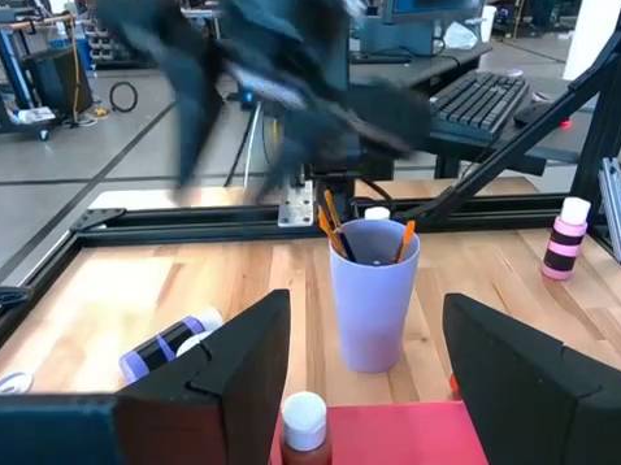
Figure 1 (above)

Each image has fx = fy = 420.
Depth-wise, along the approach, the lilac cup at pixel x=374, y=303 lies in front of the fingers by 21 cm.
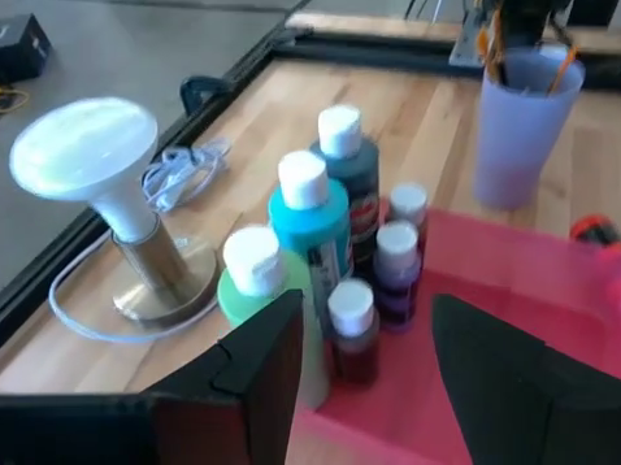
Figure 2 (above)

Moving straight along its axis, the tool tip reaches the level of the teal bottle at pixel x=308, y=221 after 13 cm.
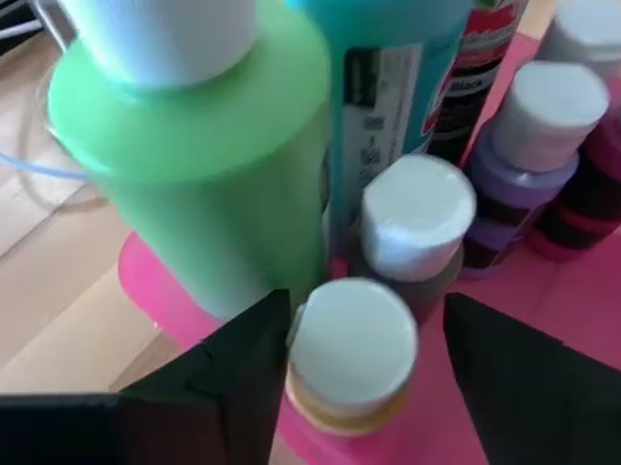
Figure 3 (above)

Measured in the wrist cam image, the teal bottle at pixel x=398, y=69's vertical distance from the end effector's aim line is 6 cm up.
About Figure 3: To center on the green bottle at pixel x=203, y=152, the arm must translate left.
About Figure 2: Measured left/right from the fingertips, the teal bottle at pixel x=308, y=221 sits 2 cm to the left.
